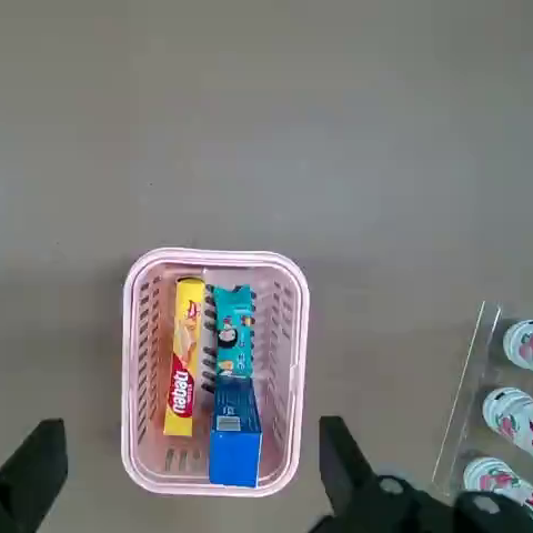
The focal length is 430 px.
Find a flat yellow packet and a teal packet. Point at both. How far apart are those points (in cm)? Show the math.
Flat yellow packet: at (185, 372), depth ≈ 52.5 cm
Teal packet: at (231, 333), depth ≈ 58.1 cm
Gap across the image ≈ 6.9 cm
Depth gap = 58.1 - 52.5 = 5.6 cm
Distance = sqrt(gap across the image^2 + depth gap^2) = sqrt(6.9^2 + 5.6^2) = 8.9 cm
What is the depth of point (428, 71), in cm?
58.5
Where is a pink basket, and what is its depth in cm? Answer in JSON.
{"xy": [214, 372], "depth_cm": 62.5}
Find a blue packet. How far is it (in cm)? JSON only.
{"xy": [235, 448], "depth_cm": 45.4}
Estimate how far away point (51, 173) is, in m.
0.596
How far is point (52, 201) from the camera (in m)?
0.599
